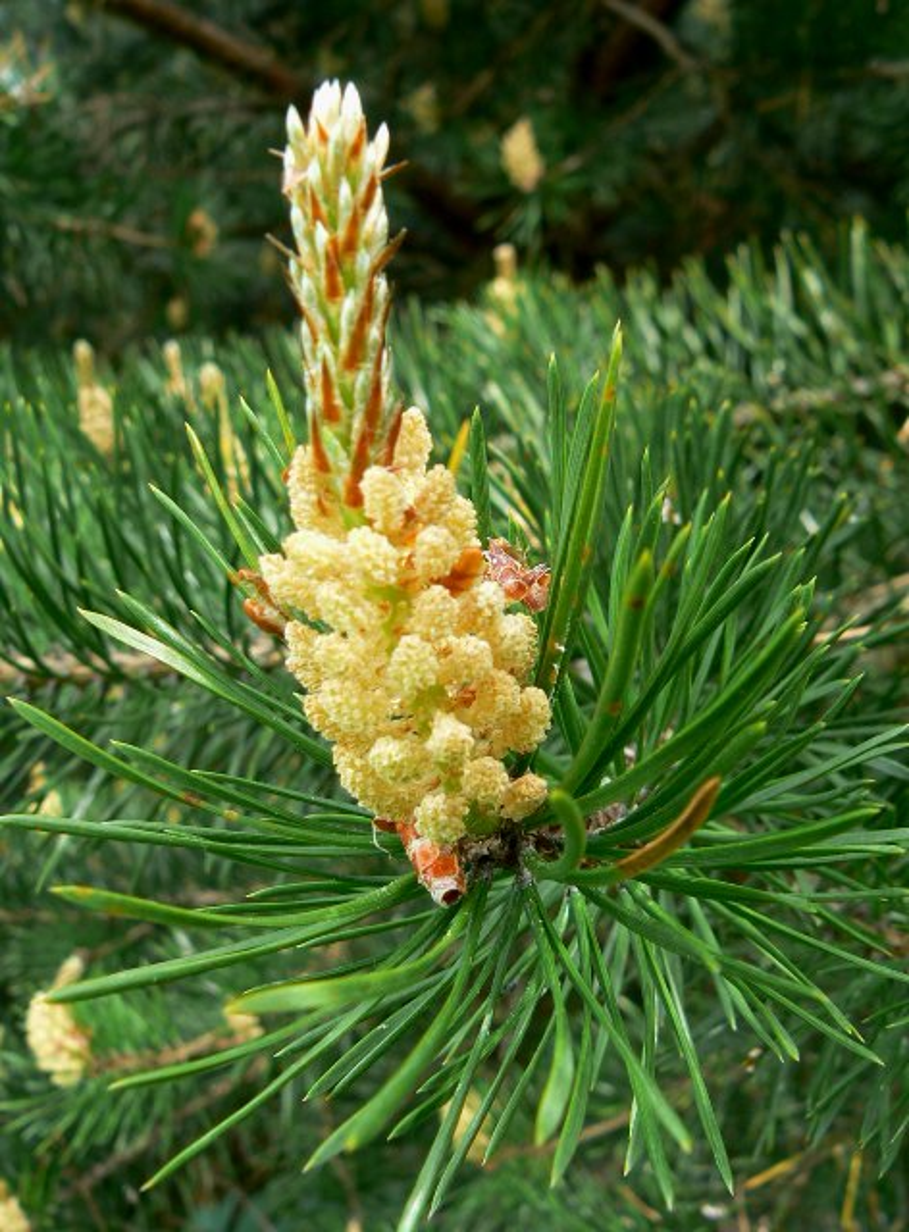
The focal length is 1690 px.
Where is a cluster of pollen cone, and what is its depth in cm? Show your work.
Pixel: (389, 539)
Opposite edges: (320, 89), (447, 898)
Size in the image = sqrt((447 - 320)^2 + (898 - 89)^2) = 819 px
Real size: about 7.8 cm
Depth = focal length * real size / size in the image = 1690 * 7.8 / 819 = 16.1 cm
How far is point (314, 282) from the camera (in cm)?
15.5
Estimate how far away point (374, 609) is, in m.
0.162
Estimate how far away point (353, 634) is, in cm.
16.2
